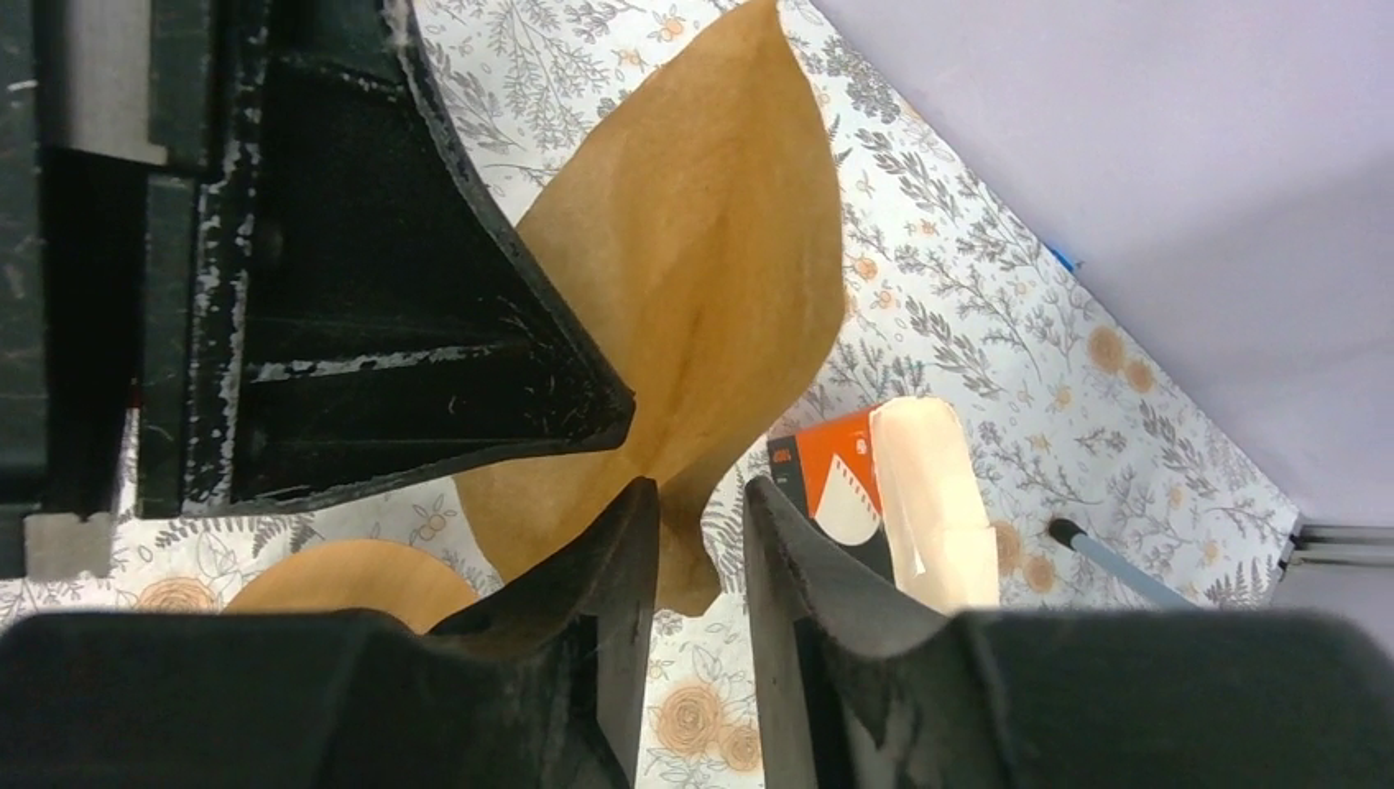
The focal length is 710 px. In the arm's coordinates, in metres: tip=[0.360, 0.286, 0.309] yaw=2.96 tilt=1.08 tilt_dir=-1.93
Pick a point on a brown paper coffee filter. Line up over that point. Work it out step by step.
Brown paper coffee filter: at (679, 229)
Spot straight below the gripper: (699, 489)
Offset right in the image ≈ -0.011 m
Offset up in the image ≈ 0.047 m
Image right, in the arm's axes = (cos(yaw), sin(yaw)) = (cos(2.96), sin(2.96)) = (-0.984, 0.181)
Image up, in the arm's axes = (-sin(yaw), cos(yaw)) = (-0.181, -0.984)
Move = offset right × image right + offset up × image up = -0.011 × (-0.984, 0.181) + 0.047 × (-0.181, -0.984) = (0.002, -0.048) m
Goal = tip + move = (0.360, 0.286) + (0.002, -0.048) = (0.362, 0.238) m
Distance to move = √(0.002² + (-0.048)²) = 0.048 m
Lined up before the move (within 0.02 m)? 0.048 ≥ 0.02, so no
